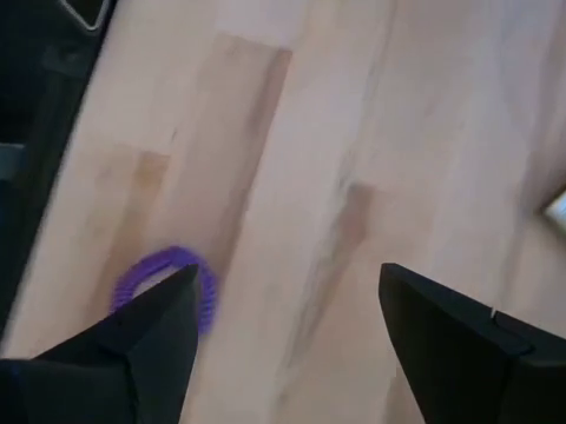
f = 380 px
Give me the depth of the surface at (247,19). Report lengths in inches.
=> 7.6 in
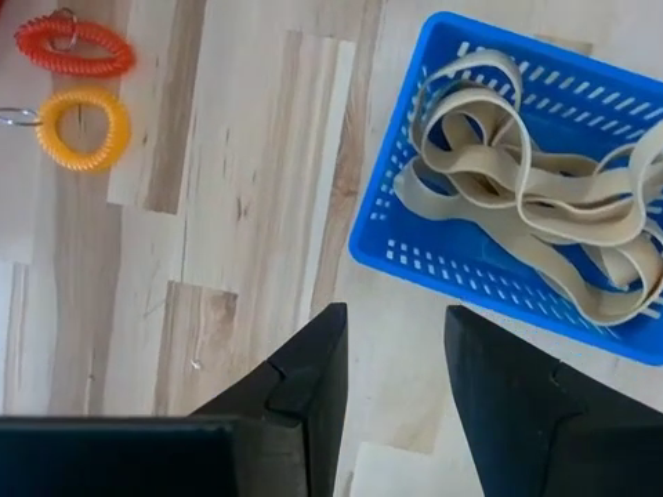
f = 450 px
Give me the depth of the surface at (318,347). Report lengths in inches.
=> 3.1 in
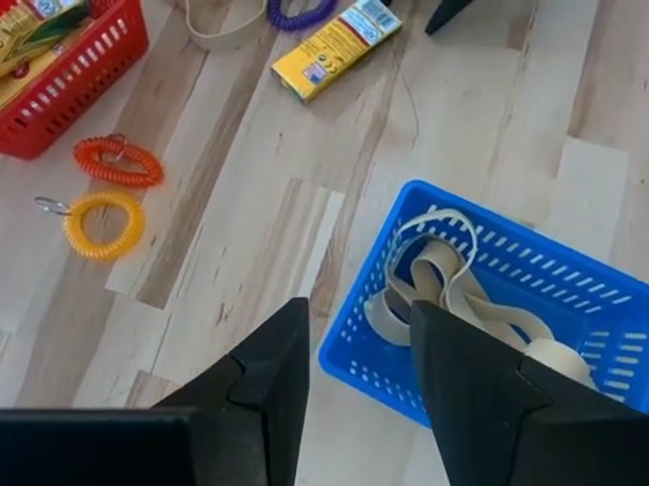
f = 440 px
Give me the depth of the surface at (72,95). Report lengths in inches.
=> 11.7 in
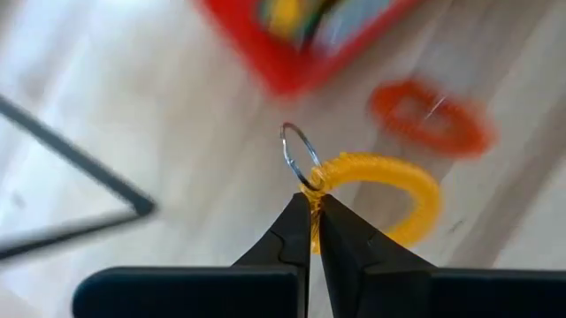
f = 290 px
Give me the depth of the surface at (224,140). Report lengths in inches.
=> 7.3 in
